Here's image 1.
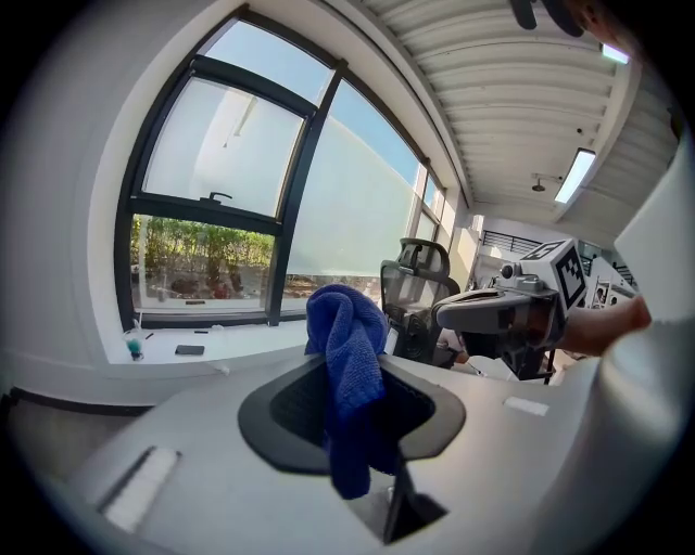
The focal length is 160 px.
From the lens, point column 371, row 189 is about 1471 mm away.
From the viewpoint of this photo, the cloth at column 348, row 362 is 64 mm away.
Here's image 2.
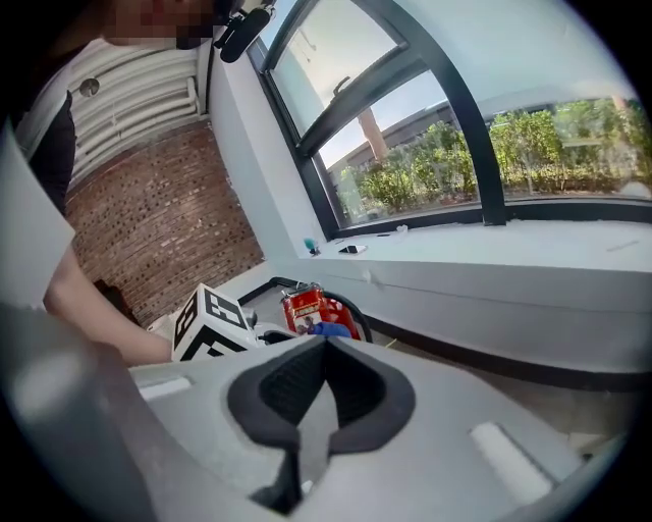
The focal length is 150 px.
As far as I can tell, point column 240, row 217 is 1728 mm from the camera.
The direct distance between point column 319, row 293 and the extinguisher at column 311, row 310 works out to 37 mm.
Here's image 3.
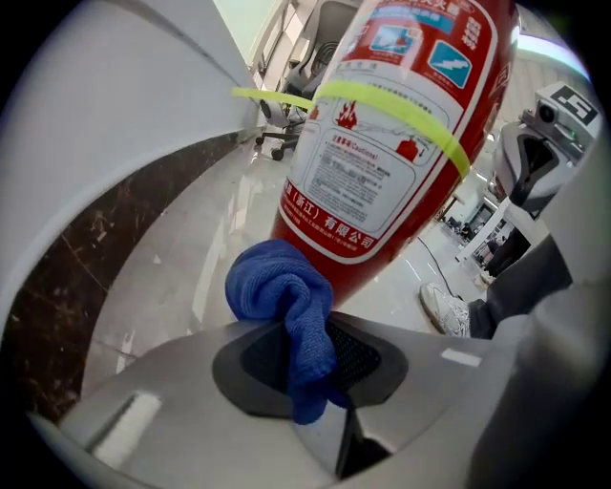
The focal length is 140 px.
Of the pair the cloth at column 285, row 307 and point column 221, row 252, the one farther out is point column 221, row 252.
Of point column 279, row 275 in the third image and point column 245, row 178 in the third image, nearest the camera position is point column 279, row 275 in the third image.
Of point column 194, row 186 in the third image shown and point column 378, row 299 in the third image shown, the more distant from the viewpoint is point column 194, row 186 in the third image shown.
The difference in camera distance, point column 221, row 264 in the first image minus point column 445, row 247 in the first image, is -1778 mm.
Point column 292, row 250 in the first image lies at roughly 1136 mm from the camera.
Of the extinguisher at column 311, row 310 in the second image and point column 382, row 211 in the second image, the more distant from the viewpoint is point column 382, row 211 in the second image.
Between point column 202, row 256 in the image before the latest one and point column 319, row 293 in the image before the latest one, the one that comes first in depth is point column 319, row 293 in the image before the latest one.
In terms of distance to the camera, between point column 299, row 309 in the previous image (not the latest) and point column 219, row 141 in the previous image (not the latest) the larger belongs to point column 219, row 141 in the previous image (not the latest).
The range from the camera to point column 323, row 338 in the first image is 85 mm.
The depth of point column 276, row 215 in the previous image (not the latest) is 958 mm.
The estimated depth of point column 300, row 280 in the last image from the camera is 77 mm.
